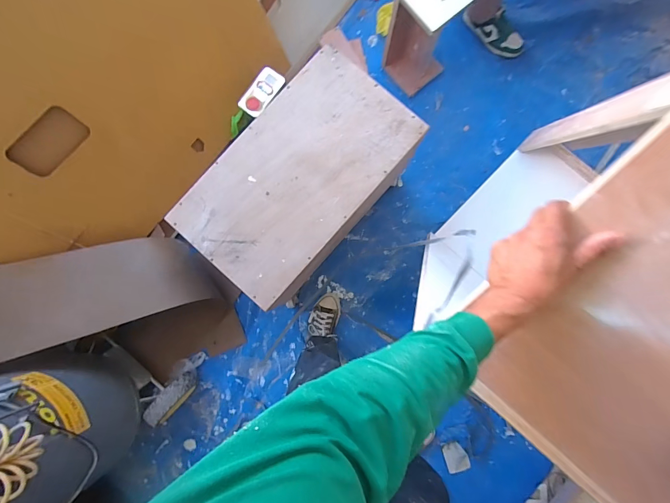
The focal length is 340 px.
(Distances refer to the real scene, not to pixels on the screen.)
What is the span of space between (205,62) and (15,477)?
3.603ft

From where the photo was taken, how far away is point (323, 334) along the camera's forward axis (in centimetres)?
123.6

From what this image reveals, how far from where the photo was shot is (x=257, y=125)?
93.6 cm

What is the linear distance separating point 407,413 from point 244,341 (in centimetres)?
107.7

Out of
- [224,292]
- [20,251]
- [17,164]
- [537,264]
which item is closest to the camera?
[537,264]

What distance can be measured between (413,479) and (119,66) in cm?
125.3

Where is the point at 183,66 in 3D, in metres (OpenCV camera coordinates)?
(-0.451, -0.550, 1.005)

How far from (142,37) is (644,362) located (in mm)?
1272

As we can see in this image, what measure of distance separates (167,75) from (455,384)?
1.101m

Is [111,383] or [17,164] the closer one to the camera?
[17,164]

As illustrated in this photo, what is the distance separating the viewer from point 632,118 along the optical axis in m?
0.493

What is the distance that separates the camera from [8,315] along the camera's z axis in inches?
36.54

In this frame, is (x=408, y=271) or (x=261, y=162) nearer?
(x=261, y=162)

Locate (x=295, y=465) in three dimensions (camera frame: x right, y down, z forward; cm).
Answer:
(-2.9, 15.8, 24.9)

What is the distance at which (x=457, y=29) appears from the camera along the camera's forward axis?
1291 millimetres

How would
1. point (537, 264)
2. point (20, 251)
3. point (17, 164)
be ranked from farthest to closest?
point (20, 251)
point (17, 164)
point (537, 264)

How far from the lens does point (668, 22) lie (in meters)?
1.328

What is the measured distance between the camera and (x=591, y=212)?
41.1cm

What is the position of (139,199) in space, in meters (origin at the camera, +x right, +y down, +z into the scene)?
(-0.623, -0.166, 1.075)

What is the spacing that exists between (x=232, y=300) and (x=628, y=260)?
116.3 centimetres

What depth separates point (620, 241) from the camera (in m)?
0.402

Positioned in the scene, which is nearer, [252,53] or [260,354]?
[252,53]

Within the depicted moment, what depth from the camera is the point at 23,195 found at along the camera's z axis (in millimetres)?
845
